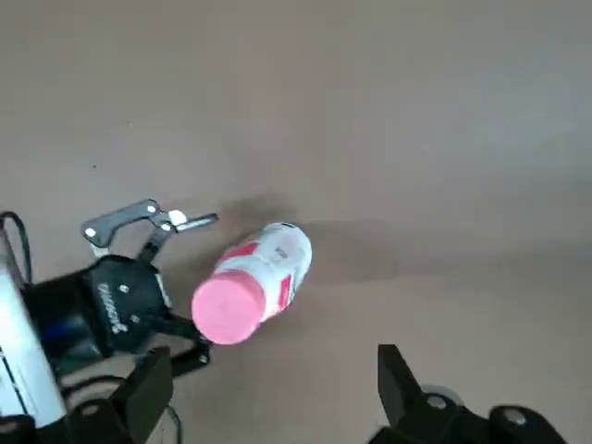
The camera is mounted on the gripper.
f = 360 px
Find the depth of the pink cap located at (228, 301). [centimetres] about 19.9 centimeters
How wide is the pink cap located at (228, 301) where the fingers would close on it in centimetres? about 4.2 centimeters
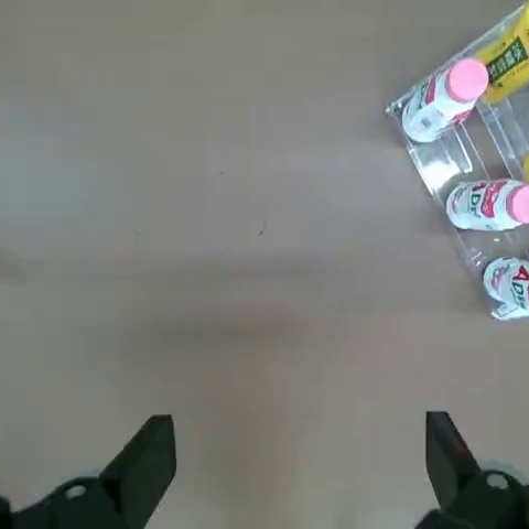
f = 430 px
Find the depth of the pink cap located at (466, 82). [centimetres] about 41.5 centimeters
